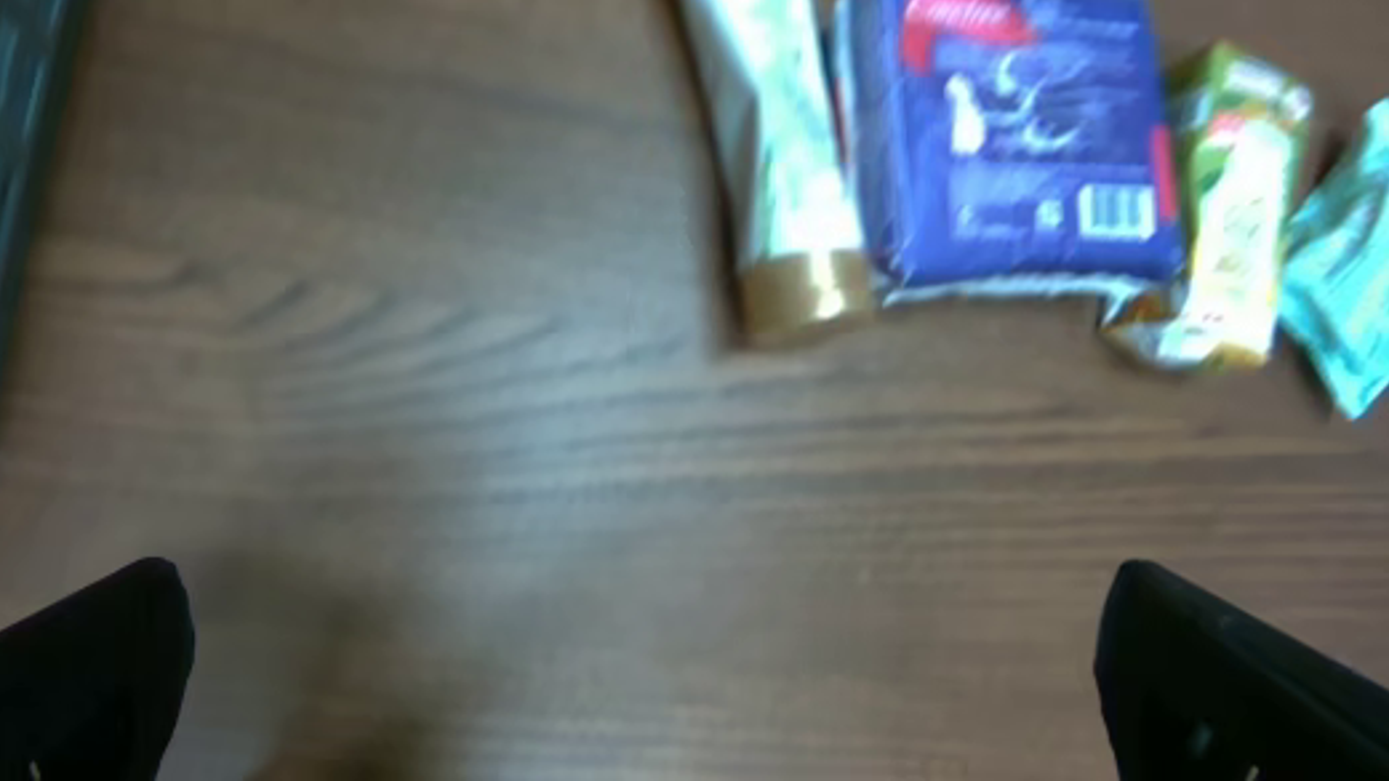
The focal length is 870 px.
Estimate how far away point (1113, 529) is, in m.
0.366
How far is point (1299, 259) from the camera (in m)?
0.387
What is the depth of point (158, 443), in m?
0.299
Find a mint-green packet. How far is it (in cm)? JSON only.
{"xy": [1382, 225], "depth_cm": 38.9}
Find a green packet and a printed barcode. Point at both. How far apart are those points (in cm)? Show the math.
Green packet: pixel (1193, 326), depth ≈ 35.0 cm
Printed barcode: pixel (1115, 206), depth ≈ 32.9 cm
Difference across the image ≈ 6.4 cm
Depth difference = 35.0 - 32.9 = 2.1 cm
Total distance = √(difference across the image² + depth difference²) = √(6.4² + 2.1²) = 6.7 cm
